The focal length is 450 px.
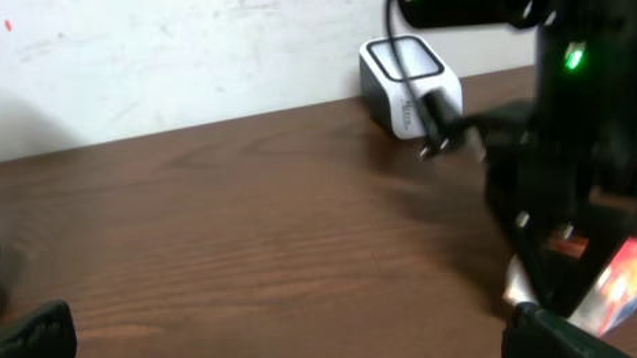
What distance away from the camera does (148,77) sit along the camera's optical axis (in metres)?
0.57

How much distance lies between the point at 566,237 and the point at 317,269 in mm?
185

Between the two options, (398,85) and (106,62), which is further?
(106,62)

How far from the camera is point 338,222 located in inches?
16.19

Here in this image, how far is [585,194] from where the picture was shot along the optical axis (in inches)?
8.67

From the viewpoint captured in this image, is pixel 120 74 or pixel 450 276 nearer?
pixel 450 276

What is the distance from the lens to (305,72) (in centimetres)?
62.0

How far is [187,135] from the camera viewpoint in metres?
0.59

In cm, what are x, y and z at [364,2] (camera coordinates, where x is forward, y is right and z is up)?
(59.3, 6.0, 23.5)

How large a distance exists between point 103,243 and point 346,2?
0.42 m

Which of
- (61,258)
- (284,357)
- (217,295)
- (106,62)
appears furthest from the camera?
(106,62)

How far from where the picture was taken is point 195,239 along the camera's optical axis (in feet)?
1.33

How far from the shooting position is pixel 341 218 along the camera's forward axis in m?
0.42

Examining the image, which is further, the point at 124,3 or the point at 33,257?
the point at 124,3

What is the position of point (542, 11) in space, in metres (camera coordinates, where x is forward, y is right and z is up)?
(0.228, 0.111, 0.084)

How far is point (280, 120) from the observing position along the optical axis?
2.007 ft

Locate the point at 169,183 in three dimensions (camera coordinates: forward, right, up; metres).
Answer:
(0.494, -0.169, -0.005)

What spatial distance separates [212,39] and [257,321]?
387 mm

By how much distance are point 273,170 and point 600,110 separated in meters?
0.34

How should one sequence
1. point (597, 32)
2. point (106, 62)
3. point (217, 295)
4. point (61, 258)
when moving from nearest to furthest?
point (597, 32) < point (217, 295) < point (61, 258) < point (106, 62)

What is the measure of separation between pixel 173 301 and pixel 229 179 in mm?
178

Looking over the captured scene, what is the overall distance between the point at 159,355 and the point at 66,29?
1.388 ft

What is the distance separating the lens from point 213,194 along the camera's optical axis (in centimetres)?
46.8
